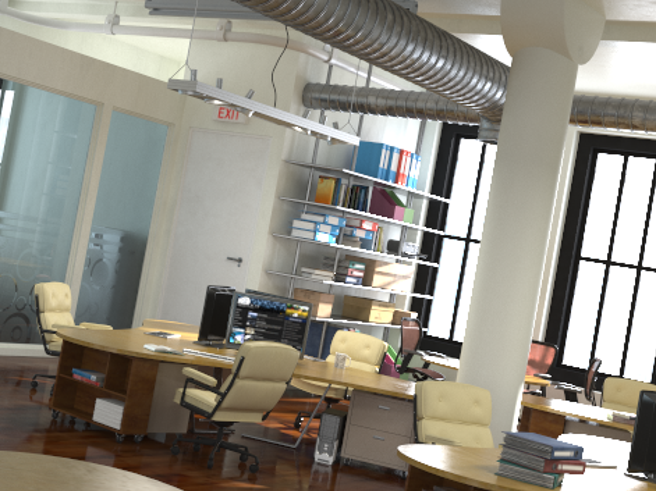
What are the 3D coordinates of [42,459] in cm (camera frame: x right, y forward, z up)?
(-114, 490, -87)

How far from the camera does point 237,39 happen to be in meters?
14.4

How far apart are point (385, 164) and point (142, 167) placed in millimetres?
3127

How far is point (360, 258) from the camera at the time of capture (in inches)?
643

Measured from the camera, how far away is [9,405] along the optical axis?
1029 centimetres

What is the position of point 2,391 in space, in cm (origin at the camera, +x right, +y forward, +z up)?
(-292, 1093, -134)

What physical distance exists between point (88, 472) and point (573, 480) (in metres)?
3.55

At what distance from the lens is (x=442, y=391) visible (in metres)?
9.11

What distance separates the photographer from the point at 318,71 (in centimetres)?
1536

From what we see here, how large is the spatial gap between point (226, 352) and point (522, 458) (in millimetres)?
4327

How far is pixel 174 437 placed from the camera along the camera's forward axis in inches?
413

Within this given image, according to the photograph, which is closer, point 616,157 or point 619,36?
point 619,36

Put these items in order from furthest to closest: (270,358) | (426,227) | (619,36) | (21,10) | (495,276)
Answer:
(426,227), (21,10), (619,36), (495,276), (270,358)

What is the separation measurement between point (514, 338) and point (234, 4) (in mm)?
4226

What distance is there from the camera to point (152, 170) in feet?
50.5

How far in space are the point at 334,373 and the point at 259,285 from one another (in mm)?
3954

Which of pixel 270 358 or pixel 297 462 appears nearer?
pixel 270 358

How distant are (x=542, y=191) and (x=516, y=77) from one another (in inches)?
37.9

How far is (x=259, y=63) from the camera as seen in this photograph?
15.2m

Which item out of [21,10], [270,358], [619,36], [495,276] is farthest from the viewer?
[21,10]

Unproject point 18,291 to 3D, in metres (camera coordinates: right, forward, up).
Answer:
(-3.44, 13.54, -0.53)

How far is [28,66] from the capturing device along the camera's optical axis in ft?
42.7

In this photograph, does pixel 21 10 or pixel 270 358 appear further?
pixel 21 10
